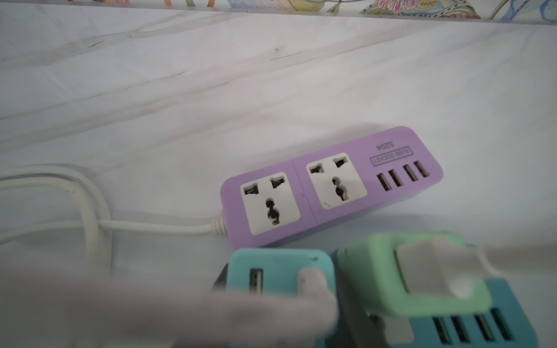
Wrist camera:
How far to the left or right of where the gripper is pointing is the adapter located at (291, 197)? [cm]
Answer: Right: 1.1 cm
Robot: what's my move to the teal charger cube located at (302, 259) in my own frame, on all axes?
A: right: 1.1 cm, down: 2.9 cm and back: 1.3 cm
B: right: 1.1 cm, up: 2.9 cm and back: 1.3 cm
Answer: B
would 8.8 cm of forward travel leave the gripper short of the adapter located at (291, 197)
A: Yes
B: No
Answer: B
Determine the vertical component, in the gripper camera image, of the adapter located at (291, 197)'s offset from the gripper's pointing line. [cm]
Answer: Up: 1.9 cm
